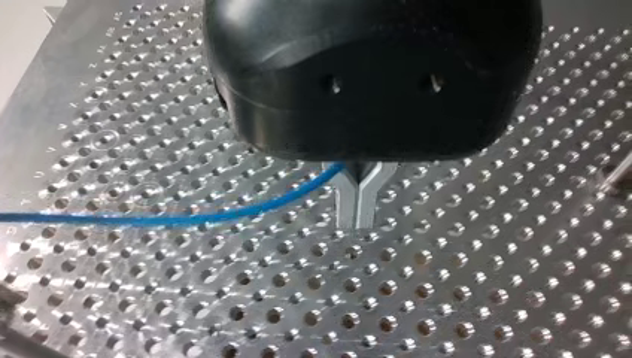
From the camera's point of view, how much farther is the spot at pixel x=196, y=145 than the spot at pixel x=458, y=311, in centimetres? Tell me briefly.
Roughly 6.3 centimetres.
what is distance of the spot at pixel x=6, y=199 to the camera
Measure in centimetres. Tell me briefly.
28.2 centimetres.
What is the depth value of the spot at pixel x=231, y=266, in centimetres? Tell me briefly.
It's about 25.8 centimetres away.
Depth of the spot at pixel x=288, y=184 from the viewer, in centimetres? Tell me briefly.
28.8 centimetres from the camera.
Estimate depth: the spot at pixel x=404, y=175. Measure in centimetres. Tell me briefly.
Roughly 29.2 centimetres.
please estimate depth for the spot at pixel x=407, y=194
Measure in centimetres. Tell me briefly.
Somewhere near 28.3 centimetres.
